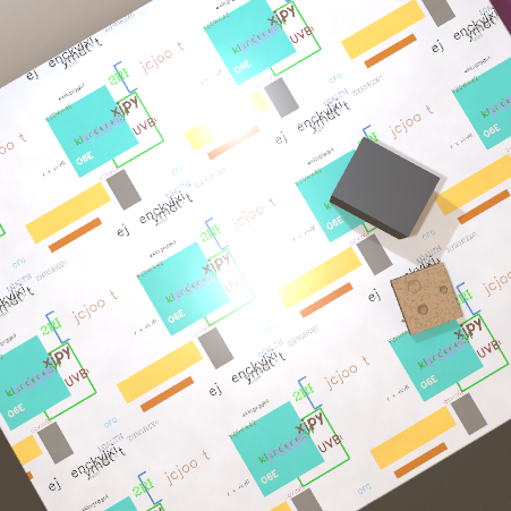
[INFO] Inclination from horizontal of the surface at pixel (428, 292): 0 deg
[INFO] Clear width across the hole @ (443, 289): 1 cm
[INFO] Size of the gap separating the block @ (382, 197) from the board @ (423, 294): 4 cm
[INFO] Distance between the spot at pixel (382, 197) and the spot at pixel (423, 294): 14 cm
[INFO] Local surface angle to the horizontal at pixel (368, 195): 0 deg
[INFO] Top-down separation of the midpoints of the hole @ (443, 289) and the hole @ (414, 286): 4 cm
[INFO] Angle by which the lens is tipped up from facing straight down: 4 deg
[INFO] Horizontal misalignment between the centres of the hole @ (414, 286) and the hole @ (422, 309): 3 cm
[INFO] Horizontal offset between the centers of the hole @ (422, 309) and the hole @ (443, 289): 4 cm
